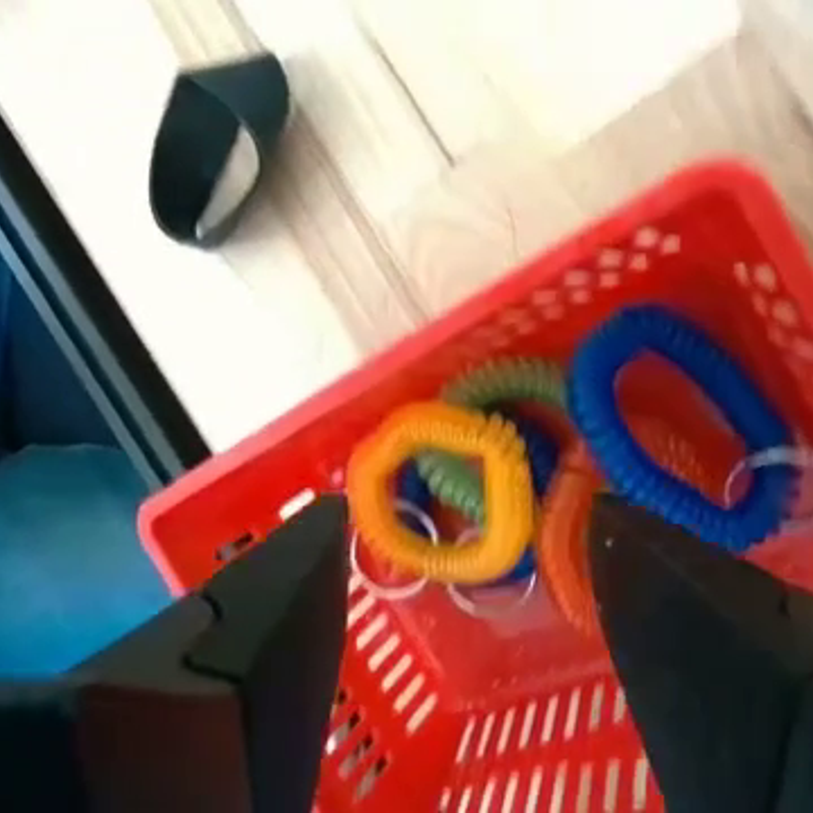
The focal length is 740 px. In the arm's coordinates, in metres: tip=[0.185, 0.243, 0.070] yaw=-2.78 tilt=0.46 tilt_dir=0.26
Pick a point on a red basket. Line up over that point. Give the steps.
Red basket: pixel (479, 719)
Going straight down, the gripper lands at: (561, 434)
Offset right in the image ≈ -0.024 m
Offset up in the image ≈ -0.101 m
Image right, in the arm's axes = (cos(yaw), sin(yaw)) = (cos(-2.78), sin(-2.78)) = (-0.935, -0.354)
Image up, in the arm's axes = (-sin(yaw), cos(yaw)) = (0.354, -0.935)
Move = offset right · image right + offset up · image up = -0.024 · (-0.935, -0.354) + (-0.101) · (0.354, -0.935) = (-0.013, 0.103) m
Goal = tip + move = (0.185, 0.243) + (-0.013, 0.103) = (0.172, 0.346) m
Distance to move = √((-0.013)² + 0.103²) = 0.104 m
Lined up to begin with (within 0.02 m)? 0.104 ≥ 0.02, so no
